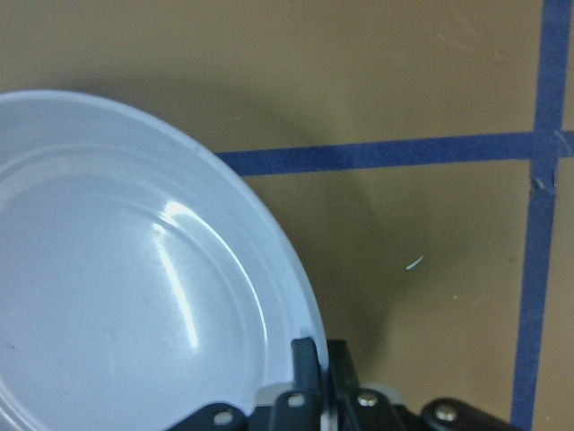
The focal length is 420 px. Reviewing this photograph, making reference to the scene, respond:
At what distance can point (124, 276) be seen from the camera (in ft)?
0.591

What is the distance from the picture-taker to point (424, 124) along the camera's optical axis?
0.157 m

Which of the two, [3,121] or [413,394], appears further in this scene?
[413,394]

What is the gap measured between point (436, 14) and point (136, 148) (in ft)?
0.401

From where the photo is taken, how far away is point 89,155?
169mm

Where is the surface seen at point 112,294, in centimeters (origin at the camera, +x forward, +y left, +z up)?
(18.2, 7.7, -3.5)

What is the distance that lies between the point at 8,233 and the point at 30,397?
79mm

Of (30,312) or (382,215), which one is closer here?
(382,215)

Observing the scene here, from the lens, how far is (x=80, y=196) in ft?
0.575

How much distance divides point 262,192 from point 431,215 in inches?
2.68

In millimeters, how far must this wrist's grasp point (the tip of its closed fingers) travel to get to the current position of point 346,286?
34

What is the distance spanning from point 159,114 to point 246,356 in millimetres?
108

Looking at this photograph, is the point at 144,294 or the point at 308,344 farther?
the point at 144,294

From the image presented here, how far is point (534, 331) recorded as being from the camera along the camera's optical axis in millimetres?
174

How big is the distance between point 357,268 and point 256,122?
72 millimetres

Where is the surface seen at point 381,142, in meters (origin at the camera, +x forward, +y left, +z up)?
(0.159, -0.035, 0.028)

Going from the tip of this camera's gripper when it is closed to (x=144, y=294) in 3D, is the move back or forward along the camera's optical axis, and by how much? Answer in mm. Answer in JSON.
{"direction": "forward", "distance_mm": 21}

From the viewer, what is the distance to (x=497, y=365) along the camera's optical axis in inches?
7.06

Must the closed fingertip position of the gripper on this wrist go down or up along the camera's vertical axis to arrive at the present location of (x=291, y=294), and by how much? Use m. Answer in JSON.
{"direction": "up", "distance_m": 0.026}

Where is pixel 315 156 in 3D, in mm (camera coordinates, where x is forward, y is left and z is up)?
(163, -10, 23)

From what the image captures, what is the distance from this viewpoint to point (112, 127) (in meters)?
0.164

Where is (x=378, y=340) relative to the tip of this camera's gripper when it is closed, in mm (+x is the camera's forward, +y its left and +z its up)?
(21, -27, 3)

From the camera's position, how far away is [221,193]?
16.5cm

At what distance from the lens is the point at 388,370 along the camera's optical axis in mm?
184

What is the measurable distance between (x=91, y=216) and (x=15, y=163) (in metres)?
0.036
